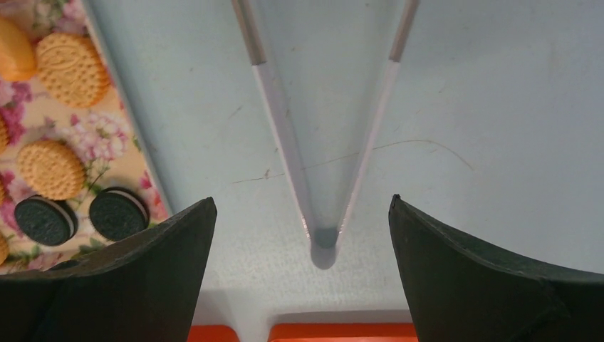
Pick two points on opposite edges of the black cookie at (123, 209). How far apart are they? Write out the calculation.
Actual size ≈ 4.4 cm
Edge pixels: (93, 224), (142, 200)
Size in the image = √((142 - 93)² + (224 - 200)²) = 55 px
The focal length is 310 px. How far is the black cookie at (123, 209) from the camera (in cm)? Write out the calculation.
Distance = focal length · actual size / size in the image = 310 · 4.4 / 55 = 24.8 cm
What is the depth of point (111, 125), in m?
0.22
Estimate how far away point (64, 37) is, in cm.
19.0
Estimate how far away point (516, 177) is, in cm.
19.9
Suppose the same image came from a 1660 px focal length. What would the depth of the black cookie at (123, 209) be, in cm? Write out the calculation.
Distance = focal length · actual size / size in the image = 1660 · 4.4 / 55 = 132.8 cm
